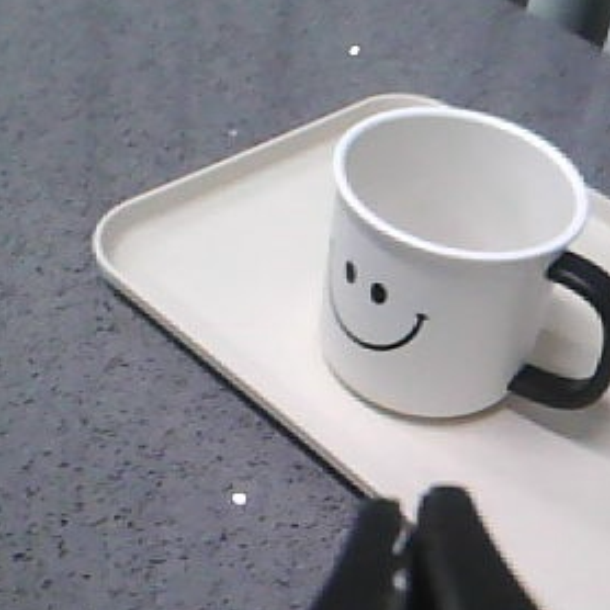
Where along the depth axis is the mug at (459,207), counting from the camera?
44.1 centimetres
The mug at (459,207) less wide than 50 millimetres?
no
